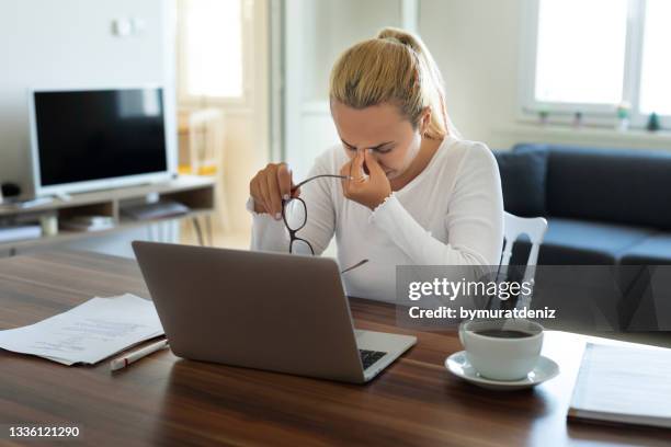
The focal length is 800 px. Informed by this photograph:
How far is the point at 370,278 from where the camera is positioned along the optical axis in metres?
1.71

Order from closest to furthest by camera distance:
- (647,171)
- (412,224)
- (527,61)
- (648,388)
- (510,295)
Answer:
(648,388) < (412,224) < (510,295) < (647,171) < (527,61)

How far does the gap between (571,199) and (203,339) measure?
321cm

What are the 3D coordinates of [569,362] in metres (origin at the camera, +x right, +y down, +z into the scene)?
(0.35, 0.21, 1.21)

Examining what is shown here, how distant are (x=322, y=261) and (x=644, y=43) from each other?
370 cm

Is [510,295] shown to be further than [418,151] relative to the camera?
Yes

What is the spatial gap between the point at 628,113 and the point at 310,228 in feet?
9.75

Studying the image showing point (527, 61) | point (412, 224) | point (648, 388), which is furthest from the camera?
point (527, 61)

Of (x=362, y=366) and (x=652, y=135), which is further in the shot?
(x=652, y=135)

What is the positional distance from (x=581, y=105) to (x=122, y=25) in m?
2.50

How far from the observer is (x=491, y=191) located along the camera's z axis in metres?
1.65

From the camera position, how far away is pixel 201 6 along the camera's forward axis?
583 cm

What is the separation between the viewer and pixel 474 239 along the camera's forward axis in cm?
158

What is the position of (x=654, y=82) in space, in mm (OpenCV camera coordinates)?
(1686, -746, 4246)

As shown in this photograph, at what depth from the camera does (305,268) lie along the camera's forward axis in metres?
1.08

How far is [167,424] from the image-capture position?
1.01m

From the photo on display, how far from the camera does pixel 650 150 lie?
402 centimetres

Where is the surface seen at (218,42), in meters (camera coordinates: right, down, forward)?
(-0.84, -1.31, 5.80)

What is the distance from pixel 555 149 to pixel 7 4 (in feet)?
8.99

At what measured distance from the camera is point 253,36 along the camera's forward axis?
17.7 ft

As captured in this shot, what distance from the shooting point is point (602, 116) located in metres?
4.39

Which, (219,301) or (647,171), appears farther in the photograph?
(647,171)

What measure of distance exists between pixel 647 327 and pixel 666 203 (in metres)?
0.69
